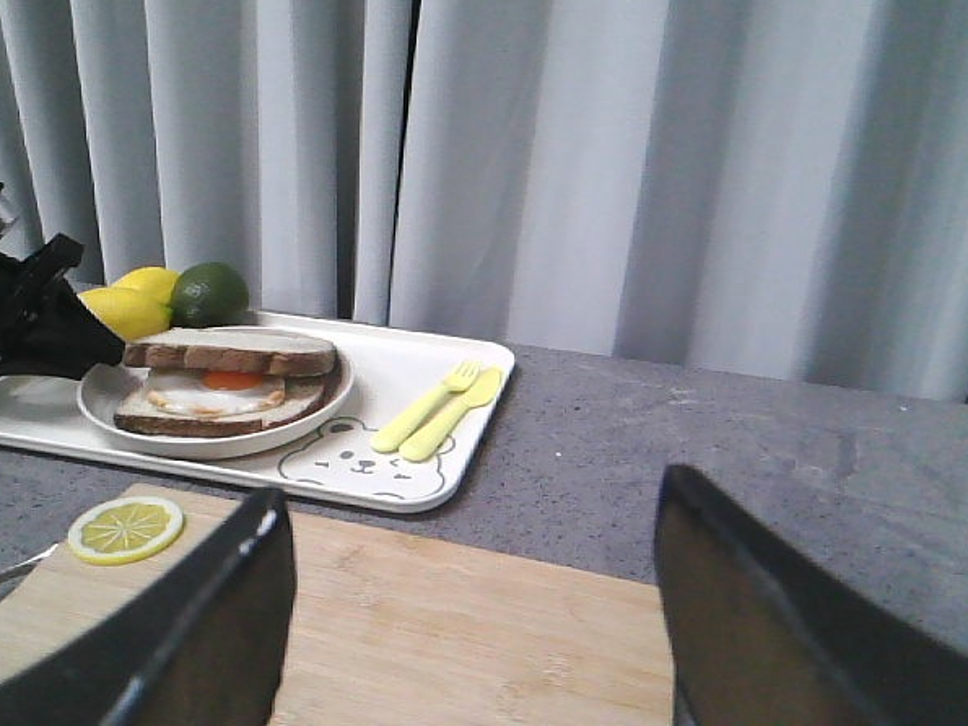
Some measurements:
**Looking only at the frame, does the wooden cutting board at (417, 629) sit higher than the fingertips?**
no

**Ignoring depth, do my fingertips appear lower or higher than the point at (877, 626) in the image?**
higher

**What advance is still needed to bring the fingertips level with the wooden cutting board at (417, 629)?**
8 in

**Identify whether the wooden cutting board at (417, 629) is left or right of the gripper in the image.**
left

